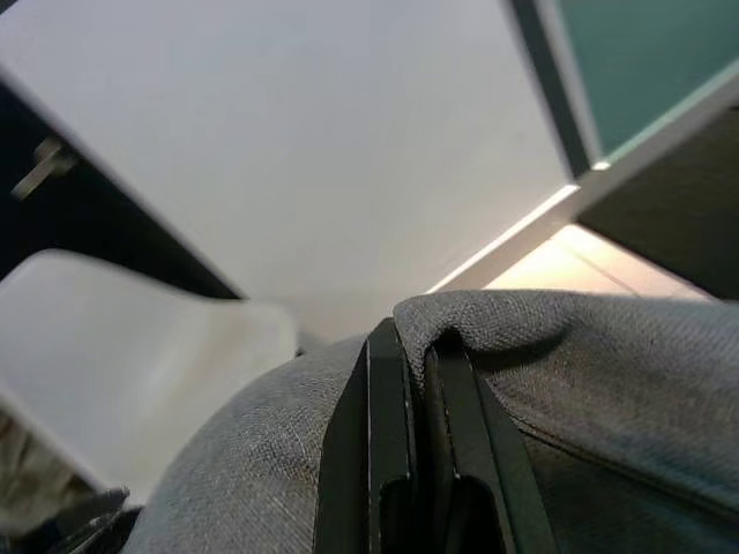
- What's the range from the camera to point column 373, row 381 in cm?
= 8.3
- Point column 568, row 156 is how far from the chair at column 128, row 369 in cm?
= 106.6
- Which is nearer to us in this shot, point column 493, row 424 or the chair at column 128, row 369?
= point column 493, row 424
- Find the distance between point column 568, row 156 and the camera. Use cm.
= 109.0
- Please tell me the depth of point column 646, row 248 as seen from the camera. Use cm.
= 98.2
